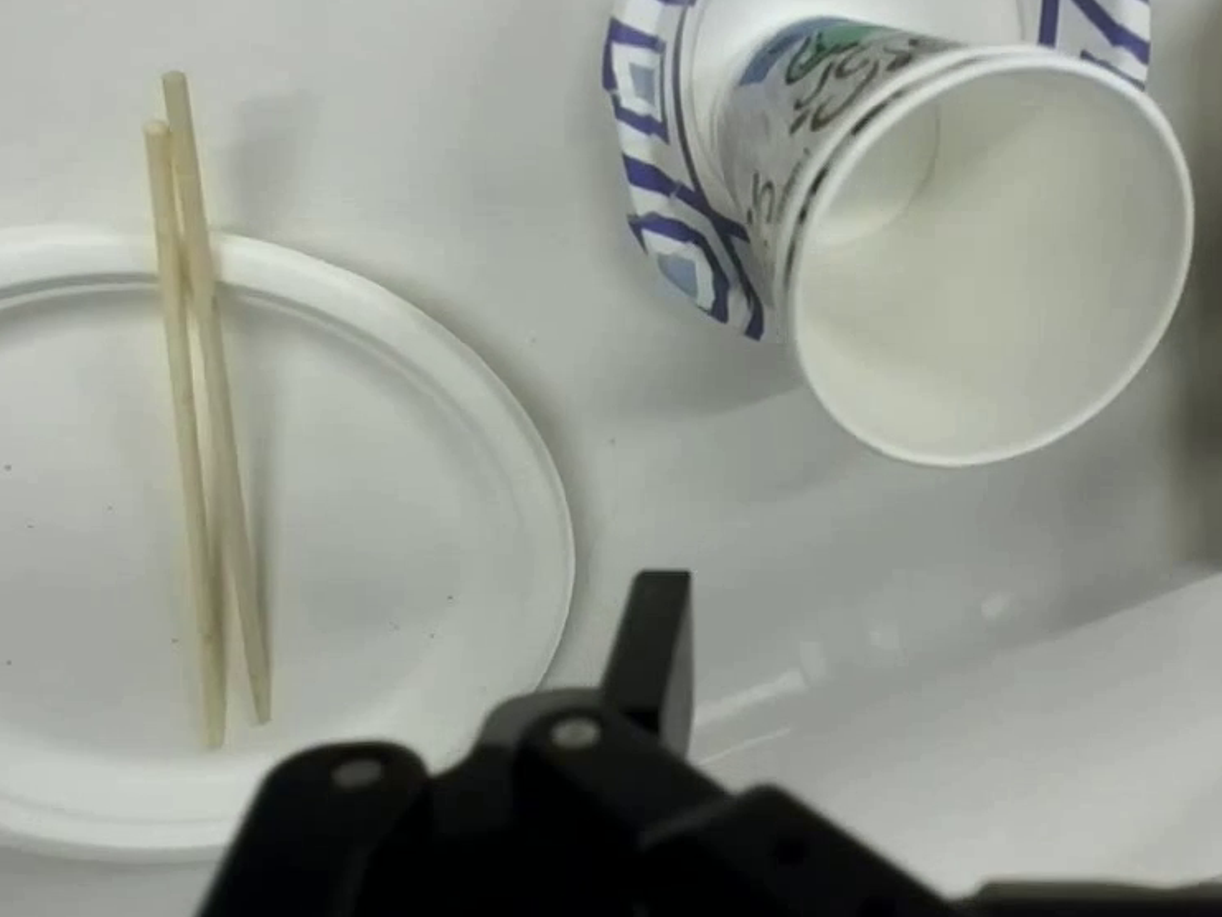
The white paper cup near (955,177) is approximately 9.5 cm in width.
